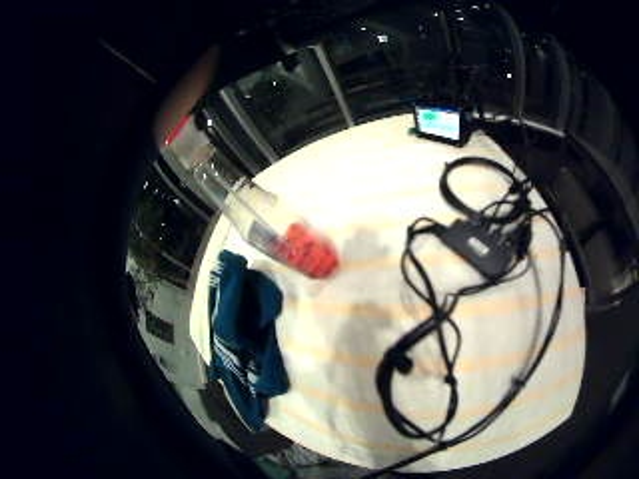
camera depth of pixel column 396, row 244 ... 20.8 cm
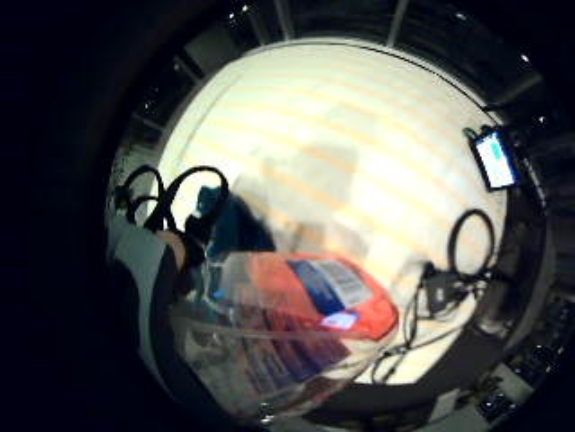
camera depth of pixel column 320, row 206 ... 22.1 cm
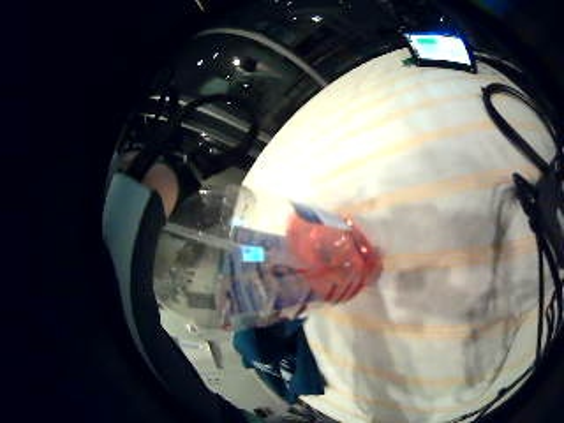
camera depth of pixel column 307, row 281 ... 7.2 cm
